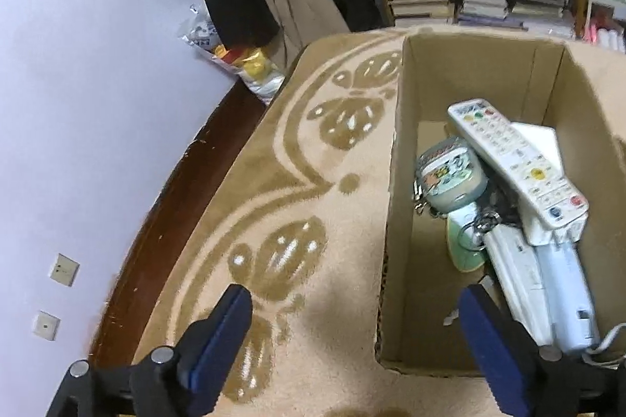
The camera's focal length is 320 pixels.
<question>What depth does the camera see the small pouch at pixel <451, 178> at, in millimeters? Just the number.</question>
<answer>244</answer>
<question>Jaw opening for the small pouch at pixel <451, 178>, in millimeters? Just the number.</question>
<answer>56</answer>
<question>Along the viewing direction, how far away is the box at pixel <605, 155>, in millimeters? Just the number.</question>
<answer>164</answer>
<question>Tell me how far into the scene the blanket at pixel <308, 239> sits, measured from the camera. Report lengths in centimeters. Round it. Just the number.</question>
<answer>31</answer>
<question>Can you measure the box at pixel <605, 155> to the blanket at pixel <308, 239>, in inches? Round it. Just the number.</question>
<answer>11</answer>
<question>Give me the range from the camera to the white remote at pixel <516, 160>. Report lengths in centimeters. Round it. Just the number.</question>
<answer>22</answer>
